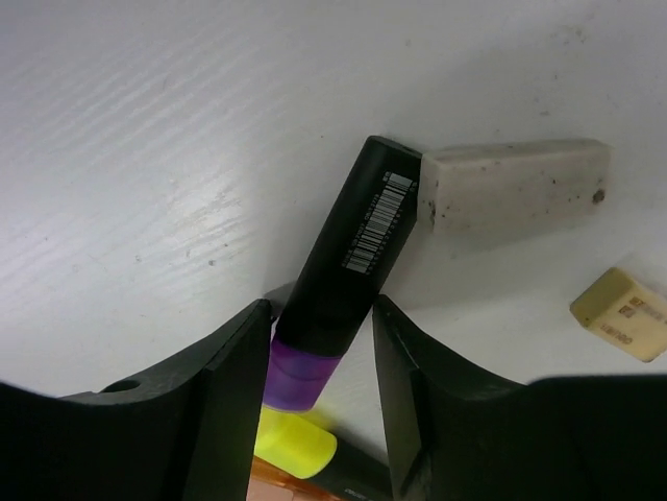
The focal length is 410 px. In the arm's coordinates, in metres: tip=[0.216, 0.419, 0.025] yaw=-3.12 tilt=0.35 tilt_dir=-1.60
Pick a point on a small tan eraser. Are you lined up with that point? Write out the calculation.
Small tan eraser: pixel (620, 311)
Spot straight below the gripper: (321, 306)
Error right in the picture: about 0.101 m
Error up in the picture: about 0.005 m
Picture right, in the arm's axes = (cos(yaw), sin(yaw)) = (cos(-3.12), sin(-3.12)) = (-1.000, -0.022)
Picture up, in the arm's axes = (-sin(yaw), cos(yaw)) = (0.022, -1.000)
Move = error right * picture right + error up * picture up = 0.101 * (-1.000, -0.022) + 0.005 * (0.022, -1.000) = (-0.101, -0.007) m
Goal = tip + move = (0.216, 0.419) + (-0.101, -0.007) = (0.115, 0.412) m
Distance to move = sqrt((-0.101)^2 + (-0.007)^2) = 0.101 m
Lined up (within 0.02 m)? 0.101 >= 0.02, so no
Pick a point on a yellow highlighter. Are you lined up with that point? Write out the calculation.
Yellow highlighter: pixel (297, 444)
Spot straight below the gripper: (321, 306)
Error right in the picture: about -0.011 m
Error up in the picture: about -0.059 m
Picture right, in the arm's axes = (cos(yaw), sin(yaw)) = (cos(-3.12), sin(-3.12)) = (-1.000, -0.022)
Picture up, in the arm's axes = (-sin(yaw), cos(yaw)) = (0.022, -1.000)
Move = error right * picture right + error up * picture up = -0.011 * (-1.000, -0.022) + (-0.059) * (0.022, -1.000) = (0.010, 0.059) m
Goal = tip + move = (0.216, 0.419) + (0.010, 0.059) = (0.226, 0.478) m
Distance to move = sqrt(0.010^2 + 0.059^2) = 0.060 m
Lined up (within 0.02 m)? 0.060 >= 0.02, so no
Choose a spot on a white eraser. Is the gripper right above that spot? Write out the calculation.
White eraser: pixel (511, 186)
Spot straight below the gripper: (321, 306)
Error right in the picture: about 0.055 m
Error up in the picture: about 0.049 m
Picture right, in the arm's axes = (cos(yaw), sin(yaw)) = (cos(-3.12), sin(-3.12)) = (-1.000, -0.022)
Picture up, in the arm's axes = (-sin(yaw), cos(yaw)) = (0.022, -1.000)
Move = error right * picture right + error up * picture up = 0.055 * (-1.000, -0.022) + 0.049 * (0.022, -1.000) = (-0.054, -0.050) m
Goal = tip + move = (0.216, 0.419) + (-0.054, -0.050) = (0.162, 0.369) m
Distance to move = sqrt((-0.054)^2 + (-0.050)^2) = 0.074 m
Lined up (within 0.02 m)? 0.074 >= 0.02, so no
